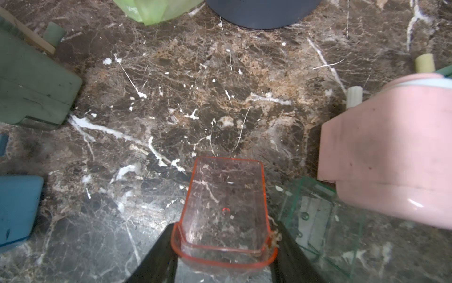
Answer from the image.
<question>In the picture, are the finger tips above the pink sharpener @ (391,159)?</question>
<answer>no</answer>
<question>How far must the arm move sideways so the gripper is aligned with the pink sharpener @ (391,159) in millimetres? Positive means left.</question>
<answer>-81</answer>
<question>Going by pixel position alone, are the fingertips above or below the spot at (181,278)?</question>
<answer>above</answer>
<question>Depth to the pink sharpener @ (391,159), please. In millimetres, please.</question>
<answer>78</answer>
